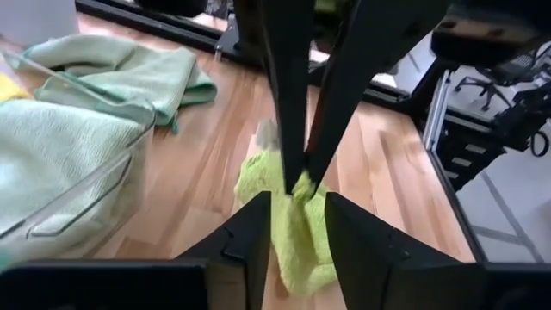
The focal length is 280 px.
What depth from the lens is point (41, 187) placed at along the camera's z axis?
0.712 ft

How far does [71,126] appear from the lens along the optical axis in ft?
0.739

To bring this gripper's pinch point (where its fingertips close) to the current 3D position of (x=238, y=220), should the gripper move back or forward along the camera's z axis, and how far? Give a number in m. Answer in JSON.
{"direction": "back", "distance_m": 0.032}

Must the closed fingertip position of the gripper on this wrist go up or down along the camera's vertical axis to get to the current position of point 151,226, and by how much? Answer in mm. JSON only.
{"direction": "down", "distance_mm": 47}

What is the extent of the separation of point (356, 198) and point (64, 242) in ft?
1.026

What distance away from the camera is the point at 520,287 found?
0.035 metres

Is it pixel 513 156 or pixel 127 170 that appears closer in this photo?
pixel 127 170

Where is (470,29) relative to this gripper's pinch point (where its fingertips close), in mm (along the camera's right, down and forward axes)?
(69, -71, 3)

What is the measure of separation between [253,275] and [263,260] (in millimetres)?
19

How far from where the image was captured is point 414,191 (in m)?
0.418

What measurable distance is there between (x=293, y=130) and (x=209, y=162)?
263mm

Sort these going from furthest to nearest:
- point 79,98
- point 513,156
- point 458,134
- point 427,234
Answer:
point 513,156, point 458,134, point 427,234, point 79,98

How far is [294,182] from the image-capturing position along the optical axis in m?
0.103

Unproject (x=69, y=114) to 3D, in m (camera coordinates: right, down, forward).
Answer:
(-0.173, -0.036, 0.229)

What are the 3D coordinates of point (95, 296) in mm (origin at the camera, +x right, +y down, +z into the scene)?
(-23, 17, 34)

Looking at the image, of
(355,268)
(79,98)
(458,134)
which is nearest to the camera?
(355,268)

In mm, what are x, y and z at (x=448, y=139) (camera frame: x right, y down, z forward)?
(383, -41, 622)

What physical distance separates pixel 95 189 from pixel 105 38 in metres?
0.276

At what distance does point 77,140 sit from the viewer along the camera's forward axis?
22.3cm

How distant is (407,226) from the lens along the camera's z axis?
36.4cm

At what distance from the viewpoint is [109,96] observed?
1.054 feet

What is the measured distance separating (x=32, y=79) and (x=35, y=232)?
0.269m

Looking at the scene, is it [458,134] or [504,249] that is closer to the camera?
[458,134]

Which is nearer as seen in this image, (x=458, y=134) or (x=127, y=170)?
(x=127, y=170)

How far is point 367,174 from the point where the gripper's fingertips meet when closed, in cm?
33.1

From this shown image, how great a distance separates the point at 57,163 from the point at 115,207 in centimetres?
5.7

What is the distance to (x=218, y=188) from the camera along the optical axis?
0.321 meters
